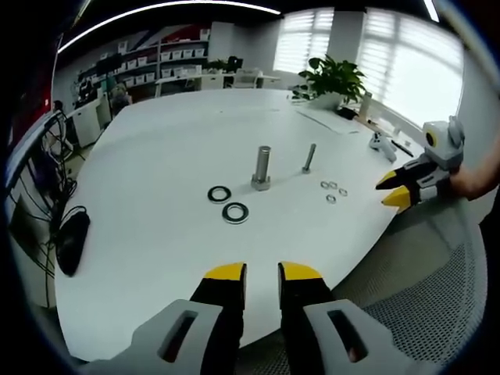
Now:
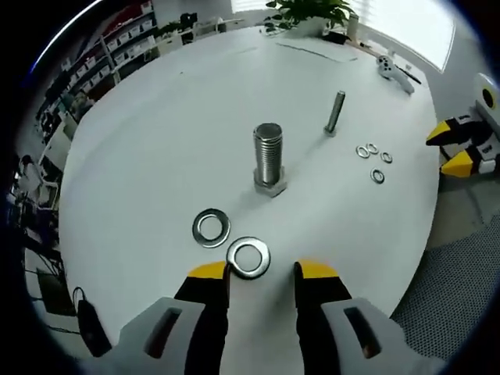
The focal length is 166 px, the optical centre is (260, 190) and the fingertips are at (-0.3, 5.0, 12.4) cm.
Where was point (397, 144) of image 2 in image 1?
[355, 187]
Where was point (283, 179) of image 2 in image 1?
[268, 182]
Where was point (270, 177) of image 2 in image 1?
[261, 176]
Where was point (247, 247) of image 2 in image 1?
[237, 208]
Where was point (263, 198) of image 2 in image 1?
[253, 190]
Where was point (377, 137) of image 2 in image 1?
[341, 179]
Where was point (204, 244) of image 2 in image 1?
[213, 201]
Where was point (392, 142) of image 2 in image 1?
[352, 185]
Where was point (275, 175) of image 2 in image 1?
[263, 175]
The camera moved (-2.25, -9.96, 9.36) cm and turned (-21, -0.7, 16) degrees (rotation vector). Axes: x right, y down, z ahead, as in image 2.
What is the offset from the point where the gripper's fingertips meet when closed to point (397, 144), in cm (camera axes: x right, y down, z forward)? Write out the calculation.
In image 1: (355, 187)
Lens distortion: too large to triangulate
Estimated depth ≈ 18.0 cm
Right of the camera ≈ 20.8 cm
Down from the camera ≈ -6.9 cm
Offset = (right, down, depth) − fingertips = (20.8, -6.9, 18.0) − (-0.3, 5.0, 12.4) = (21.1, -11.9, 5.6) cm
Between the fingers? no
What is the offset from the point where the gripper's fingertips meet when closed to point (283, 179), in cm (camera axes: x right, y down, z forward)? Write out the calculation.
In image 1: (268, 182)
Lens distortion: small
Corrected for the turn = (268, 182) rotated by (21, 0.7, -16) degrees = (259, 115)
Disparity in y = 115 − 179 = -64 px
Pixels from centre = 115 − 190 = -75 px
Depth = (focal length × move down − pixels from centre × move ahead) ÷ disparity = (166 × (-9.96) − (-75) × 9.36) ÷ (-64) = (-1653.36 − (-702)) ÷ (-64) = -951.36 ÷ (-64) = 14.9 cm
Right of the camera = (x − centre x) × depth ÷ focal length = (283 − 260) × 14.9 ÷ 166 = 2.1 cm
Down from the camera = (y − centre y) × depth ÷ focal length = (179 − 190) × 14.9 ÷ 166 = -1.0 cm
Offset = (right, down, depth) − fingertips = (2.1, -1.0, 14.9) − (-0.3, 5.0, 12.4) = (2.4, -6.0, 2.5) cm
Between the fingers? no
